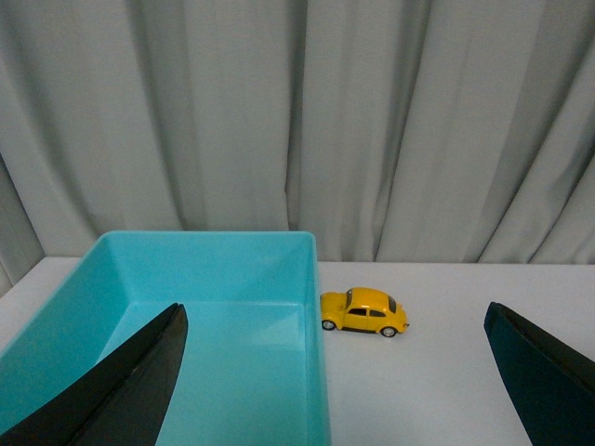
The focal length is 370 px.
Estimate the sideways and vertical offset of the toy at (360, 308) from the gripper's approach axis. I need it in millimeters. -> 62 to the right / 215 down
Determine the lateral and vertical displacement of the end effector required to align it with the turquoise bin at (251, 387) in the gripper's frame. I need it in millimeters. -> 54 to the left / 252 down
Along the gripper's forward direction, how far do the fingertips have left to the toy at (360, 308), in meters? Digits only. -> 0.236
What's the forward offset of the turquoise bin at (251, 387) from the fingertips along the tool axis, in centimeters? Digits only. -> 16.2
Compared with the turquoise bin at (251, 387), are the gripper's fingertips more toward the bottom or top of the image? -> top
